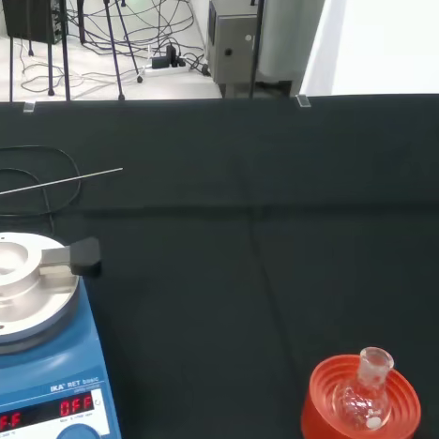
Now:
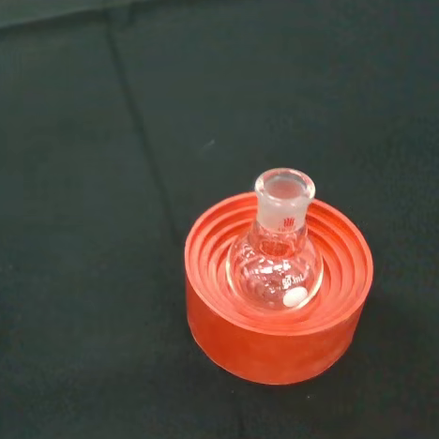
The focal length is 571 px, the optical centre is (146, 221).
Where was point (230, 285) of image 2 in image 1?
[333, 409]
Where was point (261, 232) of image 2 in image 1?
[359, 380]
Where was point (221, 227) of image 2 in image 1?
[332, 372]
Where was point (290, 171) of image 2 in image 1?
[380, 349]
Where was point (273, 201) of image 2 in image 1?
[369, 364]
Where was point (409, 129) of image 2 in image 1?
out of view
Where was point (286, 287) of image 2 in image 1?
[368, 416]
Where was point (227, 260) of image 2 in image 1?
[333, 393]
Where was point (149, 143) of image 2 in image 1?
[276, 306]
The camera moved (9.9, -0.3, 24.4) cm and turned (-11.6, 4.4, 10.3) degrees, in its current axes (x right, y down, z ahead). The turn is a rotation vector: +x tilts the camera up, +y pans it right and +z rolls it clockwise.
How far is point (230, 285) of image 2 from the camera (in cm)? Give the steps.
In image 1: (333, 409)
Lens distortion: small
With the camera's turn undone = (333, 409) rotated by (11.6, -4.4, -10.3) degrees = (298, 255)
Parallax in x = 298 - 230 = 68 px
Pixels from centre = 298 - 146 = 152 px
Depth = (focal length · move right - pixels from centre · move ahead) / parallax = (571 · 9.9 - 152 · 24.4) / 68 = (5652.9 - 3708.8) / 68 = 1944.1 / 68 = 28.6 cm
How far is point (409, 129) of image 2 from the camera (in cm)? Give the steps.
In image 1: out of view, so can't triangulate
Estimated depth ≈ 41.6 cm
